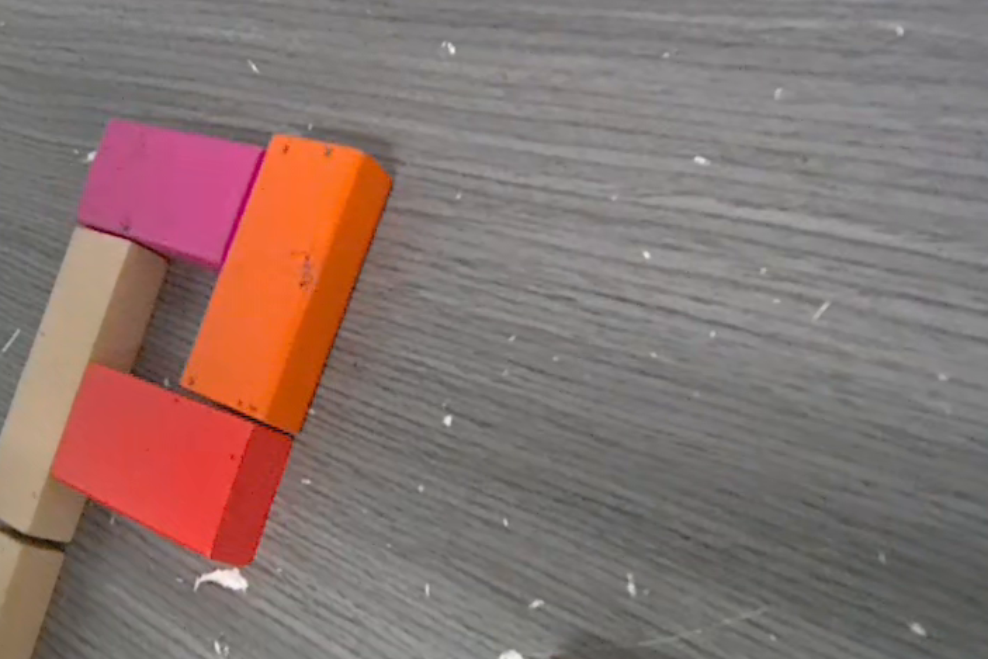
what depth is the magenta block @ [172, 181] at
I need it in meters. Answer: 0.238m
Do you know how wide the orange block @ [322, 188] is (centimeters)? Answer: 3.1cm
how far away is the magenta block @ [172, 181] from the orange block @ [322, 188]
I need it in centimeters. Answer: 4.9cm
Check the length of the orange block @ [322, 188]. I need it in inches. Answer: 2.3in
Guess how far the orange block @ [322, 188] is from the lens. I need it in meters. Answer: 0.211m
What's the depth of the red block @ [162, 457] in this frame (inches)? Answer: 8.6in
